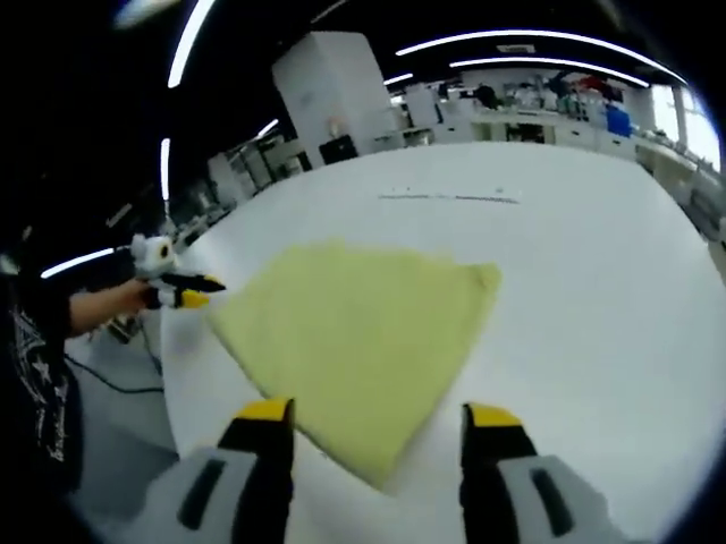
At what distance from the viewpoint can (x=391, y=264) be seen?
0.27 m

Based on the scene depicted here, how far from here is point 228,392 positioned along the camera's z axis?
21.1cm

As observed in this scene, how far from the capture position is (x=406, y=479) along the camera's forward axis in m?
0.11

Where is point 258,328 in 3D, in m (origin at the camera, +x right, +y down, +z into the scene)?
(-0.142, 0.048, 0.269)

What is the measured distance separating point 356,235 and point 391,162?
1.746ft

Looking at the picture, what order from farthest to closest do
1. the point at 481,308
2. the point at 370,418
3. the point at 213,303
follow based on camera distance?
the point at 213,303 → the point at 481,308 → the point at 370,418

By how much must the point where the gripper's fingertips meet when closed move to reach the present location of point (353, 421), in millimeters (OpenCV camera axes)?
(-25, 38, 23)

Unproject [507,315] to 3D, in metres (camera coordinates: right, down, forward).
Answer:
(0.109, 0.021, 0.172)

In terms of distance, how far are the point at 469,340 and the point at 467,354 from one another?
0.01 meters

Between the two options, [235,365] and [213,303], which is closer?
[235,365]

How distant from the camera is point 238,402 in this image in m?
0.20

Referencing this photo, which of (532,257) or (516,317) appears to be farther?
(532,257)

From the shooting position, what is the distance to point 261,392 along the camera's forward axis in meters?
0.20

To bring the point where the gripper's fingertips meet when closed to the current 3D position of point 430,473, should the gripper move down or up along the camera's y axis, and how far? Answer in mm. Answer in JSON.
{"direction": "down", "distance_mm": 54}

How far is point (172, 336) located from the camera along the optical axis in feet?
1.24

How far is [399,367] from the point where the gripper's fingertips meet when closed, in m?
0.04

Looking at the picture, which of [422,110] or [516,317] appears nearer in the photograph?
[516,317]

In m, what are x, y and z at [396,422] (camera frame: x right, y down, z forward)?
(0.015, 0.087, 0.140)

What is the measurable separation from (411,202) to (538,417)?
393mm

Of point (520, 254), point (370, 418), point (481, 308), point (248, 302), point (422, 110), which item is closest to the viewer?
point (370, 418)

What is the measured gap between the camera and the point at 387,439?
5.25 inches

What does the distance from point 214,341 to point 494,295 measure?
0.36 metres

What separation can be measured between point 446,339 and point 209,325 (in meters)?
0.37

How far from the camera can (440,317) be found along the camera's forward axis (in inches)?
7.59

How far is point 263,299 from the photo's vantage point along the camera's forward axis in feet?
1.02

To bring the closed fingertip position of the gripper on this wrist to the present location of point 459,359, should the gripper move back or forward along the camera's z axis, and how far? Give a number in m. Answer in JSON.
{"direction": "forward", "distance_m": 0.031}

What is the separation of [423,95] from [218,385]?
2533 millimetres
